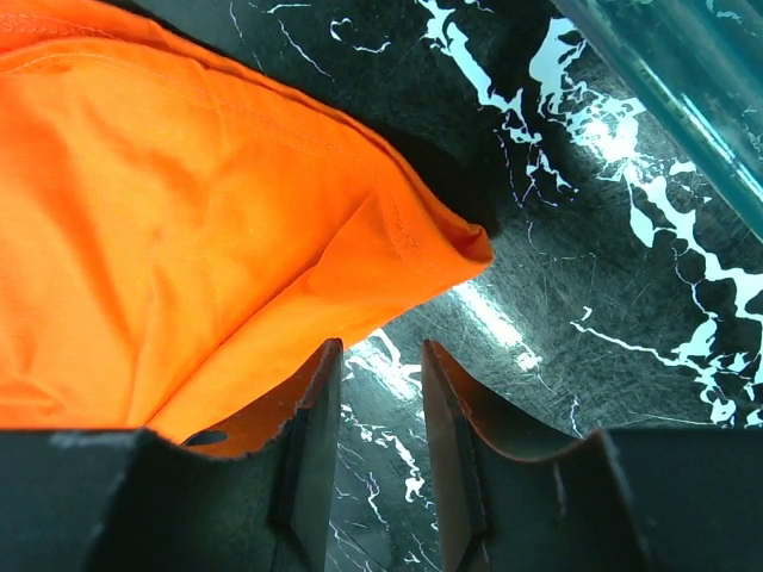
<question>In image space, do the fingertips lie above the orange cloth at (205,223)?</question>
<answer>no</answer>
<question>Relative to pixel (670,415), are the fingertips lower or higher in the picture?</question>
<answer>higher</answer>
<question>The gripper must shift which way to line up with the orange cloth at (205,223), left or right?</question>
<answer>left</answer>
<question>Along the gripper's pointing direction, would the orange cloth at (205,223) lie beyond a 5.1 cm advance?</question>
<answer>yes</answer>
